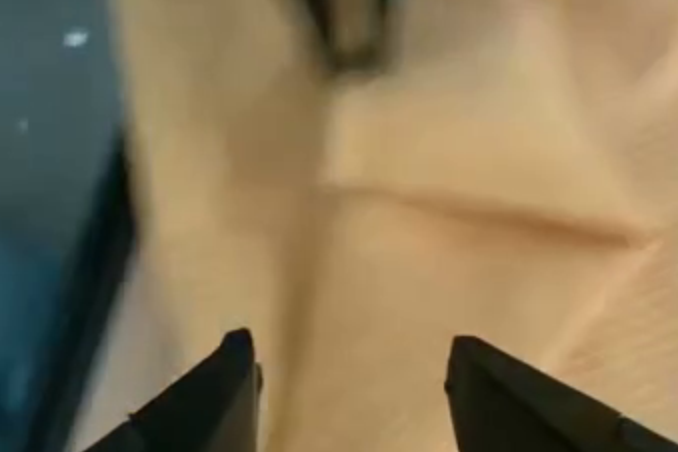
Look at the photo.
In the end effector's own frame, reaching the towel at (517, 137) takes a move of 53 mm right, 20 mm up and 107 mm forward.
